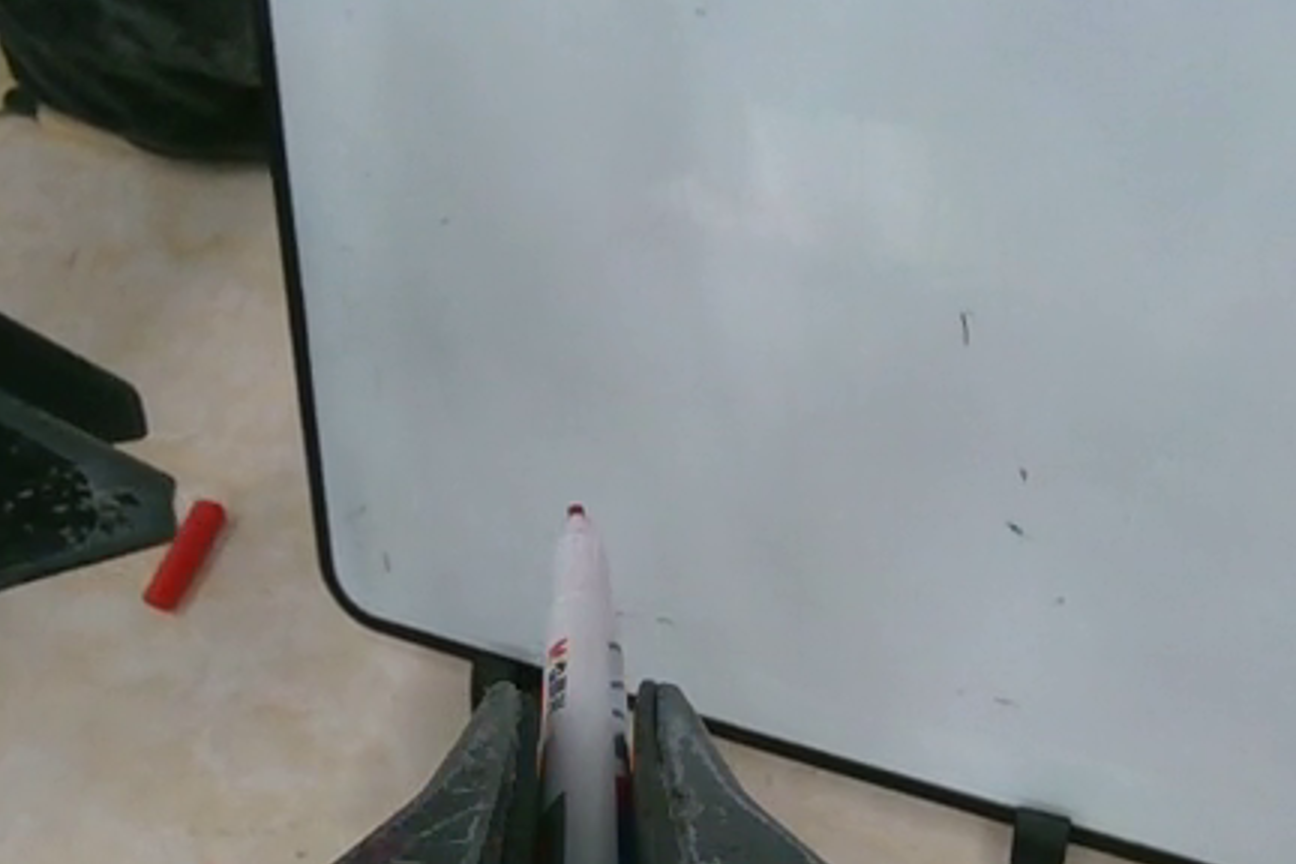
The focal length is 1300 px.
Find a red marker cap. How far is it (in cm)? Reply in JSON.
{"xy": [157, 592], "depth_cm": 44.9}
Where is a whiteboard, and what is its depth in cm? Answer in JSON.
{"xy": [970, 256], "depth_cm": 27.3}
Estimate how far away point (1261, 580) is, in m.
0.273
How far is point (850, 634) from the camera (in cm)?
32.6
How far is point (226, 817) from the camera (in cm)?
40.9
